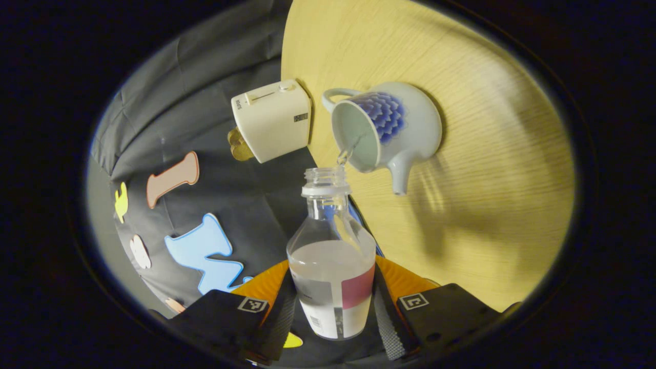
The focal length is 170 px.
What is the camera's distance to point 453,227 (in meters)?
0.146

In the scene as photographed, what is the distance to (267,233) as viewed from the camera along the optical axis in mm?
452

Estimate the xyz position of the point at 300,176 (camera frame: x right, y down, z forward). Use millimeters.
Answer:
(-86, -42, 507)

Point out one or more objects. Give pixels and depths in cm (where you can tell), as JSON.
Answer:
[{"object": "toaster", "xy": [271, 120], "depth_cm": 28.1}, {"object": "clear water bottle", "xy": [330, 256]}, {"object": "open white teapot", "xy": [397, 130]}]

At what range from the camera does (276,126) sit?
11.91 inches

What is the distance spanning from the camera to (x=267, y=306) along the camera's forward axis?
60 millimetres

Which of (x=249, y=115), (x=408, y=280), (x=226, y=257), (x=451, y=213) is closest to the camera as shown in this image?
(x=408, y=280)

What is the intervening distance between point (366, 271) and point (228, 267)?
51.3 centimetres

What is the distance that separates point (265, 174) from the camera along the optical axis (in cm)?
48.0

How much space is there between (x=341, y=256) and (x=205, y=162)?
0.523 meters

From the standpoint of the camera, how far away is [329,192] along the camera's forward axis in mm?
99

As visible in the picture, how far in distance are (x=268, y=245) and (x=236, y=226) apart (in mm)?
122

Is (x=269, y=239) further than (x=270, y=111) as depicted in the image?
Yes

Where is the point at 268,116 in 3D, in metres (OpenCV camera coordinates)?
(-0.113, -0.156, 0.269)

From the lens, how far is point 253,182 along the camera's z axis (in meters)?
0.466

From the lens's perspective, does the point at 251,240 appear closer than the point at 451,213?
No

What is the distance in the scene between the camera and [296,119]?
0.312 m

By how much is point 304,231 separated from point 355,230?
0.108 ft
